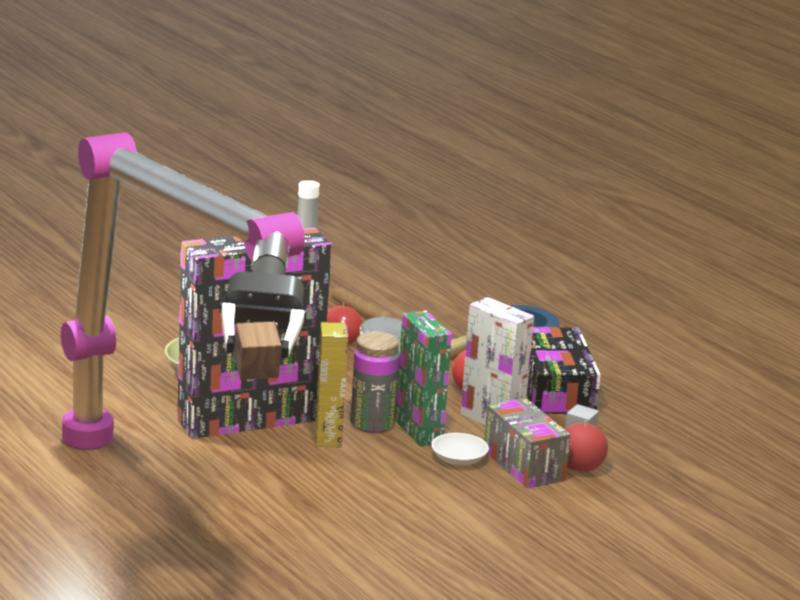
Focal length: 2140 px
<question>Estimate the camera's range to pixel <539, 110>. Measure in m. Leave out the unit.</question>
<answer>4.54</answer>
<question>Distance of the jar @ <375, 382> from the lens (m)? Leave out the unit.</question>
<answer>3.07</answer>
<question>farther from camera: pixel <373, 338> or the block @ <257, 350>?</question>
<answer>pixel <373, 338></answer>
<question>how far the box @ <495, 357> from the bowl @ <459, 448>
Measure in m. Leave out the unit.</question>
<answer>0.14</answer>
